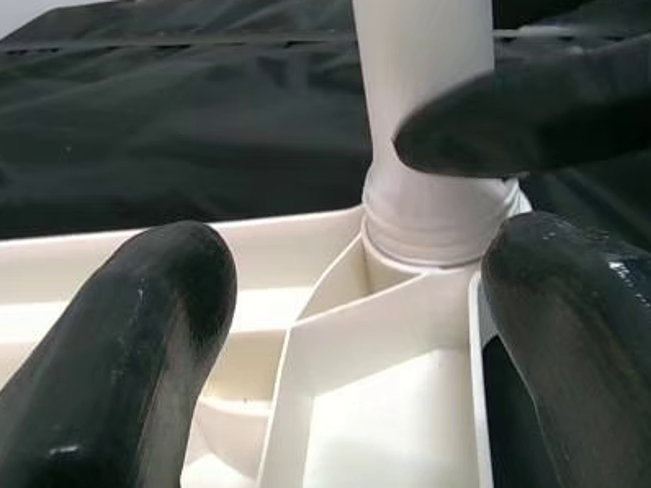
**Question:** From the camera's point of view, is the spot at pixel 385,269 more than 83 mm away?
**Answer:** yep

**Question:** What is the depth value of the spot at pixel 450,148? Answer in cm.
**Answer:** 15.1 cm

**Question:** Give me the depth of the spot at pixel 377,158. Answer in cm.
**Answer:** 17.5 cm

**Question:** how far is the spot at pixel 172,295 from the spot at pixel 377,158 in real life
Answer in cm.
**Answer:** 10.7 cm

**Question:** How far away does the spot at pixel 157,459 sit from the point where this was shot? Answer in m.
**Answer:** 0.067 m

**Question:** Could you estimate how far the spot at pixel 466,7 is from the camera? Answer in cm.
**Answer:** 14.7 cm

